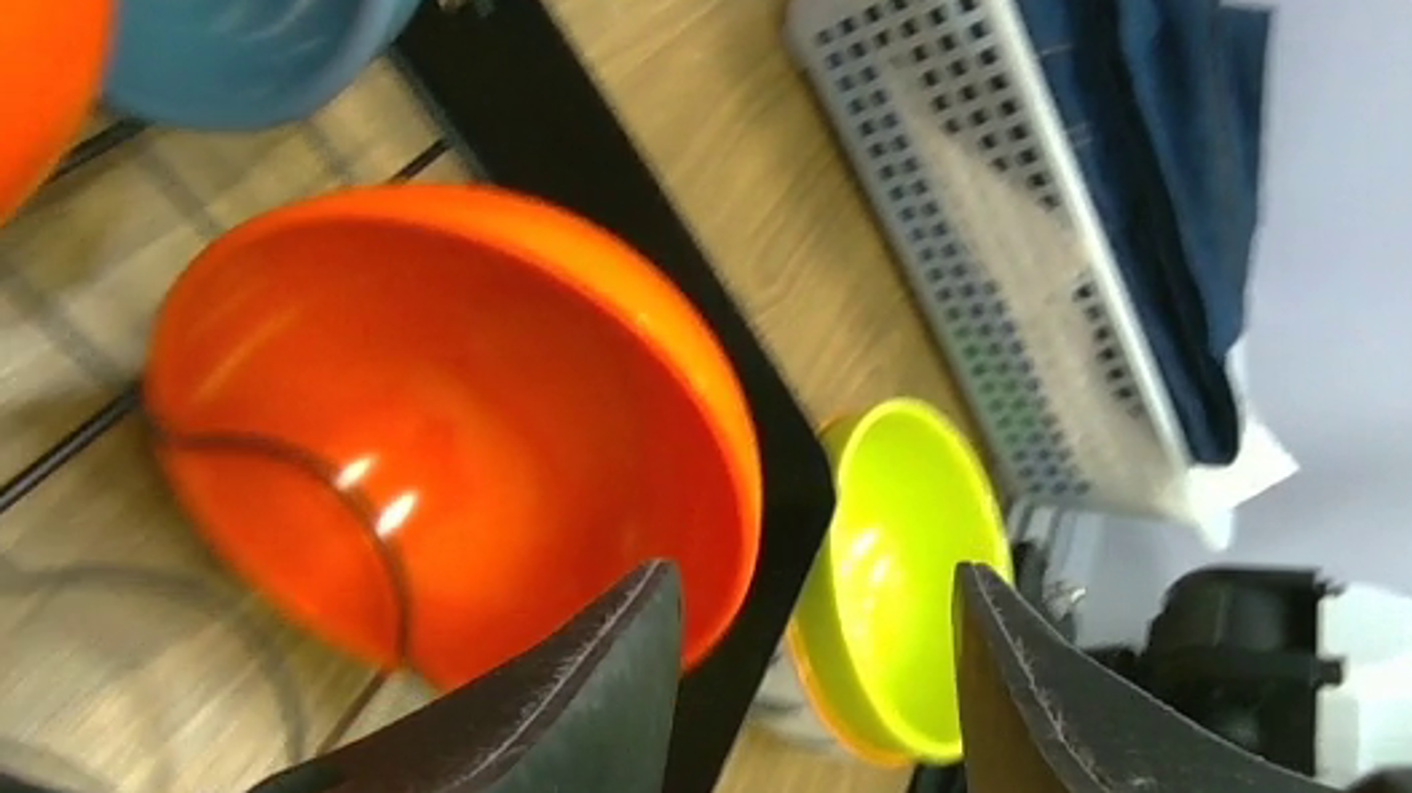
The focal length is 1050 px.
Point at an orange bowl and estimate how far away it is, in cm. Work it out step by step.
Location: (454, 427)
Edges: (156, 436), (756, 436)
Size in the image = 756 - 156 = 600 px
Physical size ~ 11.1 cm
Depth = focal length * physical size / size in the image = 1050 * 11.1 / 600 = 19.4 cm
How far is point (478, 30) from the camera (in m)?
0.232
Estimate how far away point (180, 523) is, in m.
0.210
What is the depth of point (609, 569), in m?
0.211
